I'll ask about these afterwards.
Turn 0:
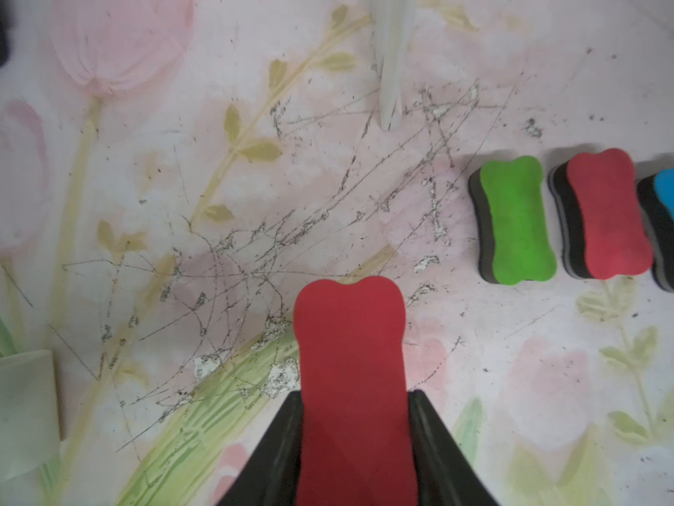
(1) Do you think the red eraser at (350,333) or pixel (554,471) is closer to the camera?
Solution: The red eraser at (350,333) is the nearer one.
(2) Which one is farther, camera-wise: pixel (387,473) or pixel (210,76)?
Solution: Pixel (210,76) is deeper.
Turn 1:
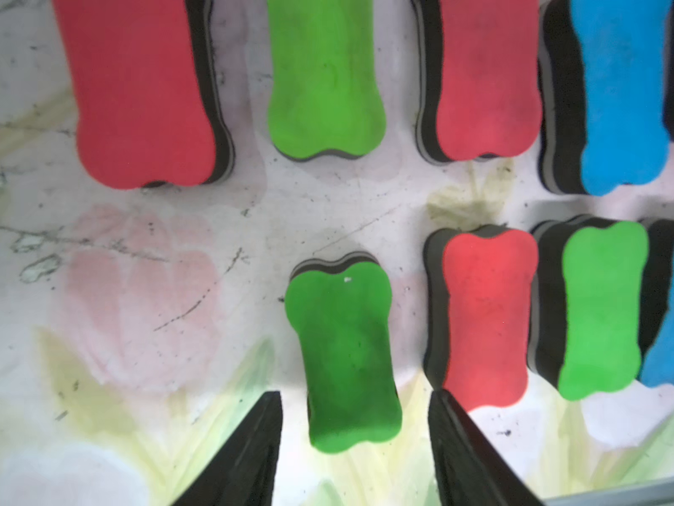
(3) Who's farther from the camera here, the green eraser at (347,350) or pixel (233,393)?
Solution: My answer is pixel (233,393).
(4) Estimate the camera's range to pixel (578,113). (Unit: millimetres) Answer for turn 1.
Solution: Maybe 95 mm.
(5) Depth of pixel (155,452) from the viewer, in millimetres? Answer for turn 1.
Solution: Around 131 mm.
